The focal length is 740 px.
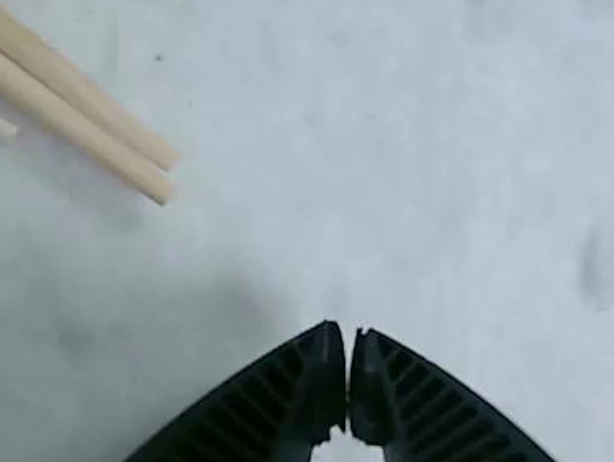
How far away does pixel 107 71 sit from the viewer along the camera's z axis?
166mm

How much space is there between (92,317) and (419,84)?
0.305ft

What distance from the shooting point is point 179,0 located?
17.2 cm

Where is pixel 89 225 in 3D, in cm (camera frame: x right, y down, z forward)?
(-4.5, -0.1, 16.2)

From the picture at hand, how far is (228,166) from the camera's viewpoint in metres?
0.170

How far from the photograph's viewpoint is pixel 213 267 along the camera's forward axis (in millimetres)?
166

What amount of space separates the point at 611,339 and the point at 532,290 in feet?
0.087

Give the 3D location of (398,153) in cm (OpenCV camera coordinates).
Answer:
(2.2, -1.9, 17.9)

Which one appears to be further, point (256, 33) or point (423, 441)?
point (256, 33)

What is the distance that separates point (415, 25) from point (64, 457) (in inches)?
4.95

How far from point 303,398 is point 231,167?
0.070 metres

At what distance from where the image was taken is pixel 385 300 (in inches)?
6.83

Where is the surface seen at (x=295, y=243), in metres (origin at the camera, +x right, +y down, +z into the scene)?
(-0.003, 0.003, 0.171)

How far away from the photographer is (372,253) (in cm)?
17.5

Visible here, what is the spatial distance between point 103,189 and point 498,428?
100 millimetres

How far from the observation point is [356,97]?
178mm

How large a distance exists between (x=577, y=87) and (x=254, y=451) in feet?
0.449

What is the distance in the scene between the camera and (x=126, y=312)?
0.161 metres

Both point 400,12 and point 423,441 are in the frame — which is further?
point 400,12

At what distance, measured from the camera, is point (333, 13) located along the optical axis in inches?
7.06

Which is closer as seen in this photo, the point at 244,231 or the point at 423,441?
the point at 423,441
